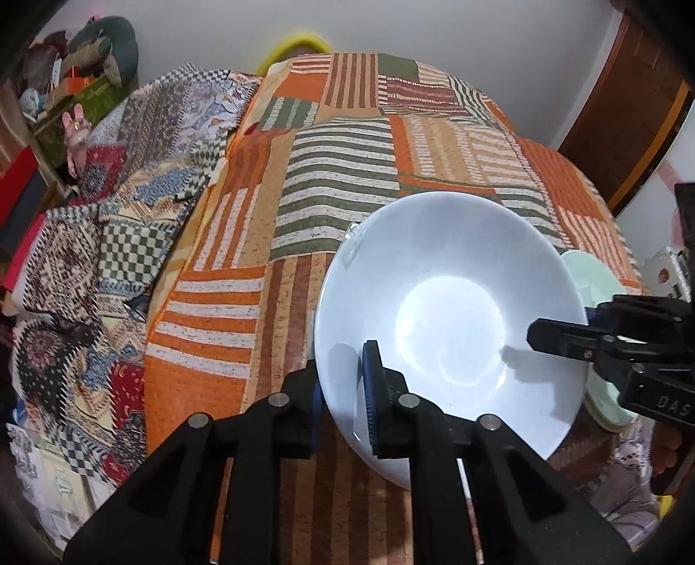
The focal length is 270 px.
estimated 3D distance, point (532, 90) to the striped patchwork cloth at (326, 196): 2.098 m.
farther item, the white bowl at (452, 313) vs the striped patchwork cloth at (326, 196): The striped patchwork cloth.
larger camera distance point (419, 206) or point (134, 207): Point (134, 207).
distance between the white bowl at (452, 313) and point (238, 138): 0.390 m.
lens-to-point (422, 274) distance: 0.151 m.
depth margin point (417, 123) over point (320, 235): 0.109 m.
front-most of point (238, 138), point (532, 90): Point (238, 138).
